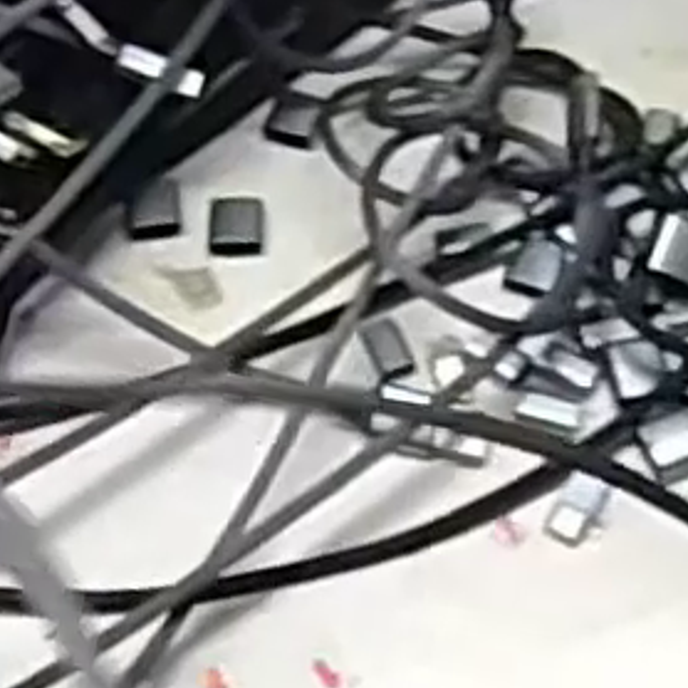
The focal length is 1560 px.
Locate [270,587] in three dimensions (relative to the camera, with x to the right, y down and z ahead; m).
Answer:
(-0.017, 0.055, 0.355)

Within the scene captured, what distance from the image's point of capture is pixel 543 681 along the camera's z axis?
34.3cm

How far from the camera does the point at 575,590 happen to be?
0.35 meters

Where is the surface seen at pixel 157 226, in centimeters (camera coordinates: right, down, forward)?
(-4.9, -3.1, 40.4)

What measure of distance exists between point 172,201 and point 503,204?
0.09 meters

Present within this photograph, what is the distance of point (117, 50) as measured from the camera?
0.38 metres

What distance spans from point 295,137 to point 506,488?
11.5 cm

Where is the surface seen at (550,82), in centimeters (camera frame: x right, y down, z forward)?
(5.6, -7.1, 42.1)

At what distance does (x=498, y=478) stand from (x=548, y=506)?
0.01 metres

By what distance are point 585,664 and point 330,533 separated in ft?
0.20

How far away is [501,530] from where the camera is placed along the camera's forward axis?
0.36 m

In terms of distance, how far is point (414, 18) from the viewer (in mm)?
419

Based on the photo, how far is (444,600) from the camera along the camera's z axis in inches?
13.94

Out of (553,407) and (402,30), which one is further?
(402,30)

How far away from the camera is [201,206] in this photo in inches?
15.95

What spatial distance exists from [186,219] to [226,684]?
4.85 inches

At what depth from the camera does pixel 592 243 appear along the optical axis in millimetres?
383

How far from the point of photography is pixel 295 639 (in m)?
0.35

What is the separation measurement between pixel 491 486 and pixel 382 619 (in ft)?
0.13
